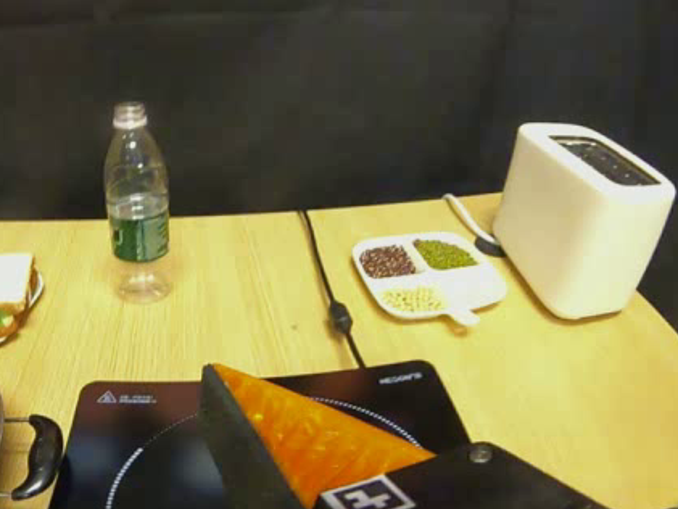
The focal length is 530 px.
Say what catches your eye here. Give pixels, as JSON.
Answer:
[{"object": "white toaster", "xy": [578, 218]}, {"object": "water bottle", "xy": [136, 200]}, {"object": "cord", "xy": [339, 319]}, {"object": "plate", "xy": [34, 297]}]

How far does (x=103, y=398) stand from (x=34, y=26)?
0.513 m

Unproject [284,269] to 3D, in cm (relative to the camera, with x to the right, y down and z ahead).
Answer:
(-6.0, 1.8, 56.3)

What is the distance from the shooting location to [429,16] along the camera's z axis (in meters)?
0.645

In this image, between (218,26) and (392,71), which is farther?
(392,71)

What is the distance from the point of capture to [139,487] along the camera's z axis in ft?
0.852

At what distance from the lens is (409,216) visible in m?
0.675

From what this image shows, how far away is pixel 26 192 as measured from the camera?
1.994 feet

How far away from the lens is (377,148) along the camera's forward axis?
724mm

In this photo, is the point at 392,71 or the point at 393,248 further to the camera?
the point at 392,71

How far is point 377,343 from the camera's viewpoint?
46.7cm

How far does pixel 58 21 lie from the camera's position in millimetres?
494

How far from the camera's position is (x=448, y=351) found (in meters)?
0.462

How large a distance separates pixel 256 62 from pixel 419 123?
25.9 cm

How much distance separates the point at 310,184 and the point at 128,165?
0.344 m

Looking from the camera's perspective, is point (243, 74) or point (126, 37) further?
point (243, 74)

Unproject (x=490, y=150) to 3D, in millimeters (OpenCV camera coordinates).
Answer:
(254, -162, 788)

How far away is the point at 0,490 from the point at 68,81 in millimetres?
543
